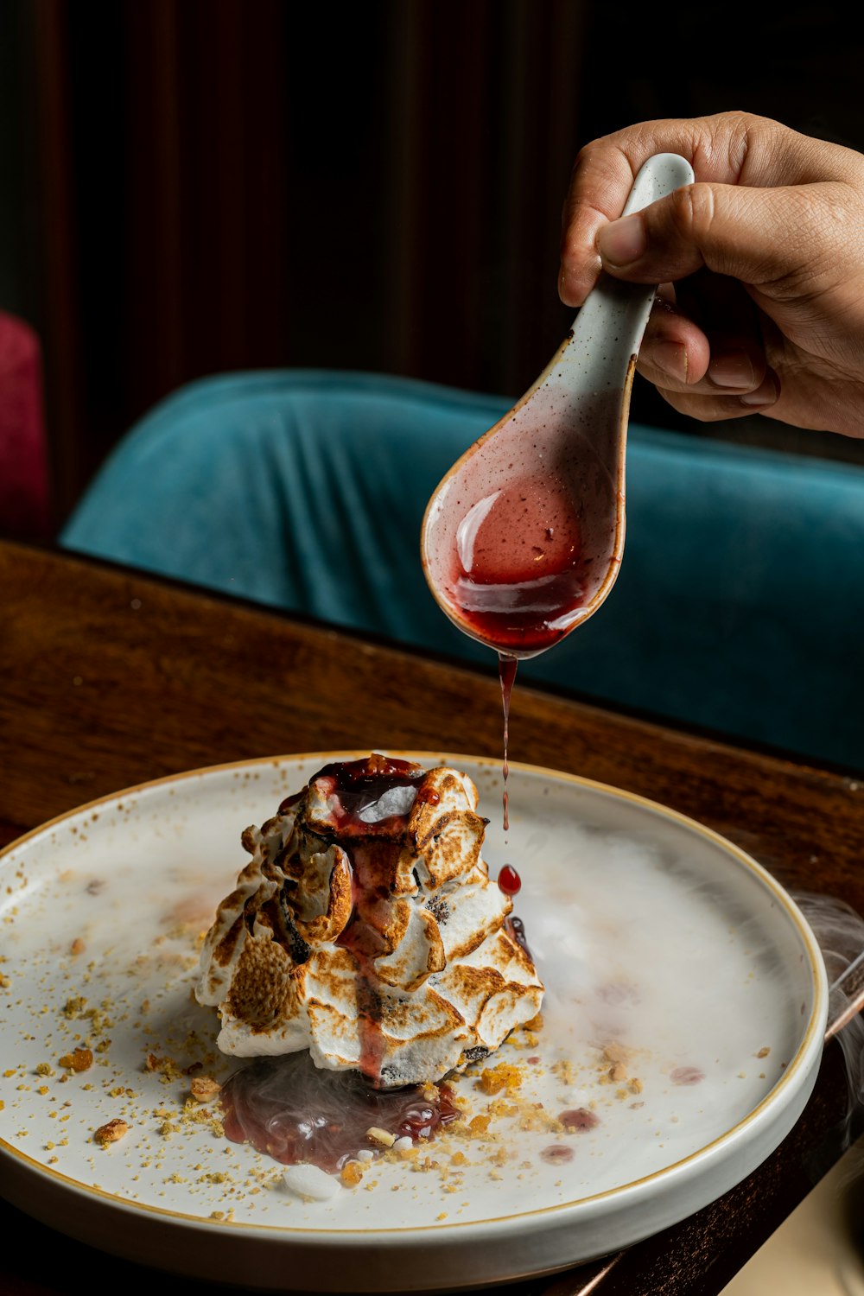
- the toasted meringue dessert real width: 2.8 inches
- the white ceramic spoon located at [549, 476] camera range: 21.4 inches
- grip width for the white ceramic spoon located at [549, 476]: 1.6 inches
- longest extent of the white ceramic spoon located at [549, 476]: 5.2 inches
